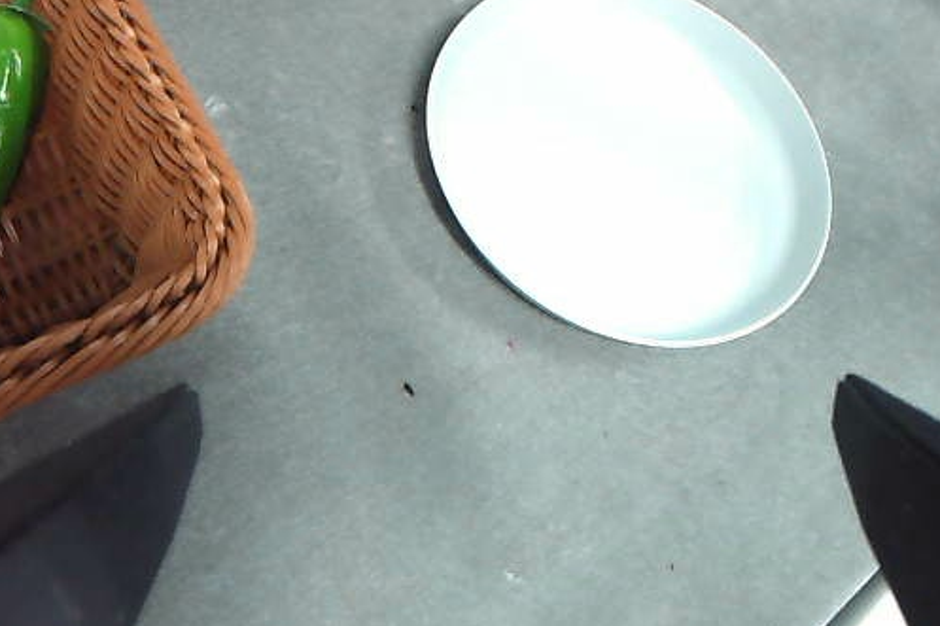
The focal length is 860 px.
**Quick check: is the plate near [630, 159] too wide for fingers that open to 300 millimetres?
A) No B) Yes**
A)

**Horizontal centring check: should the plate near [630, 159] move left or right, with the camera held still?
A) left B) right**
A)

